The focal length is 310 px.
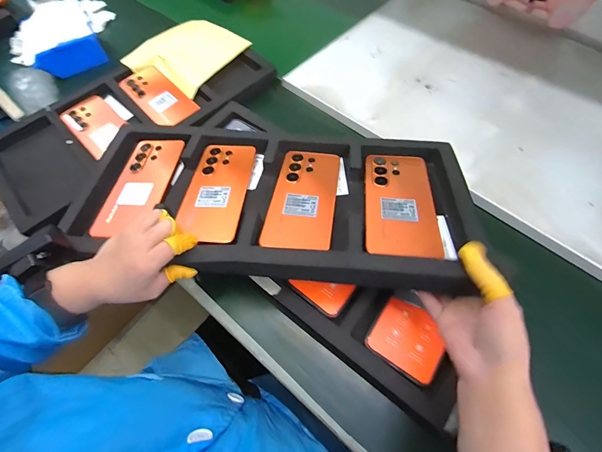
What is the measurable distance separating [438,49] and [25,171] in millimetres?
779

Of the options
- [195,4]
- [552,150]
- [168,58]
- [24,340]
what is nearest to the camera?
[24,340]

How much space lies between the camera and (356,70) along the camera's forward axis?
0.580 meters

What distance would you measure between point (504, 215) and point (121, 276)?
0.475 m

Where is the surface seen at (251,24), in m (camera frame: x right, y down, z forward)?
(-0.124, -0.494, 0.734)

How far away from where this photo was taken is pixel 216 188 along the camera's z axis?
1.295 feet

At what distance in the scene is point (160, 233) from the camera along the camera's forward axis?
301 mm

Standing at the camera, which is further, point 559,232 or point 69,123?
point 69,123

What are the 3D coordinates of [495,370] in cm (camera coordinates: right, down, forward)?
(15.0, 11.2, 25.9)

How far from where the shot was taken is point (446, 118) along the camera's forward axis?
533 mm

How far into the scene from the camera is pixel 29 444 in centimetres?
19.5

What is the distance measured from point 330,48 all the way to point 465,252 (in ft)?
1.625

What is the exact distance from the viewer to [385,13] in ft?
2.178

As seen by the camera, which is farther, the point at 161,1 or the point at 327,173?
the point at 161,1

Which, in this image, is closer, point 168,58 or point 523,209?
point 523,209

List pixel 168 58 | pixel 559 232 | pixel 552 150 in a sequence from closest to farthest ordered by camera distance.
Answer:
pixel 559 232
pixel 552 150
pixel 168 58

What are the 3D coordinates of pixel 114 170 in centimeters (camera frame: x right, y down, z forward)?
(-26.6, -7.9, 42.0)

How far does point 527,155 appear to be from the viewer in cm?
49.9

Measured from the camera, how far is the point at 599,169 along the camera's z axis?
0.487 meters

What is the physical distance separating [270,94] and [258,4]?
0.331m

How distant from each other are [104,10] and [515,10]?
0.919m

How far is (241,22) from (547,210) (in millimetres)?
736

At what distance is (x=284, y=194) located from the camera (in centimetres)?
38.9
